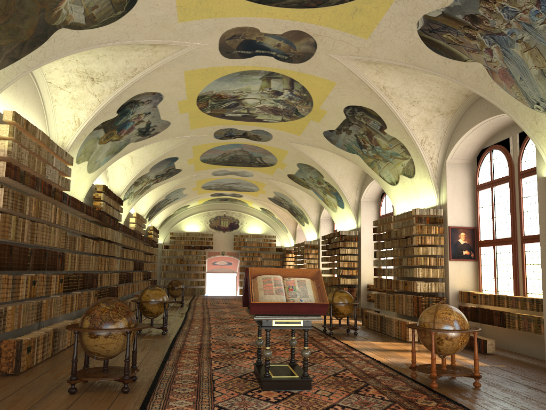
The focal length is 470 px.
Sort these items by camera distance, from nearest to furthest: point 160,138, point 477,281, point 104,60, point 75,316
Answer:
point 104,60 → point 477,281 → point 75,316 → point 160,138

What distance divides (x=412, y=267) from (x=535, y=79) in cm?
815

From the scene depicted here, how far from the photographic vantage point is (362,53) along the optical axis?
11.4m

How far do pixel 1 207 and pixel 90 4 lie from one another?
400 centimetres

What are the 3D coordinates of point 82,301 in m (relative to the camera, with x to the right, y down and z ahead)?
(-5.70, 2.62, 14.17)

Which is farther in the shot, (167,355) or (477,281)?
(477,281)

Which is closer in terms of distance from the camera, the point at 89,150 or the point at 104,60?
the point at 104,60

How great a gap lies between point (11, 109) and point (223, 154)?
13.0m

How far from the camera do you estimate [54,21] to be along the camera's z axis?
8.28 meters

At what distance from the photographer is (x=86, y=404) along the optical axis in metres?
6.67

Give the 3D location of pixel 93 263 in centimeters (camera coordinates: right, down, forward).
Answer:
(-583, 160, 1530)

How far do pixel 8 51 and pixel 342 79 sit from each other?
8133 millimetres

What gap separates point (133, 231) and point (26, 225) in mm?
14023

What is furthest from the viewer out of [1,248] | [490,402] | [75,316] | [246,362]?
[75,316]

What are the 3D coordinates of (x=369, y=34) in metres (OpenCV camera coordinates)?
(2.16, -4.01, 10.54)

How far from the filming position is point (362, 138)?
15964 mm

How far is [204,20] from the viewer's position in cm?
1035

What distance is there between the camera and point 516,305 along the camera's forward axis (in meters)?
11.0

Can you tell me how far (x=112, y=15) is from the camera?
29.7 feet

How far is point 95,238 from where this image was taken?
55.5 ft

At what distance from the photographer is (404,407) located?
6.73 meters

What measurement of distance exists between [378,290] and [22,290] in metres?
14.2

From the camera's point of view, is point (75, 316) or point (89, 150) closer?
point (89, 150)
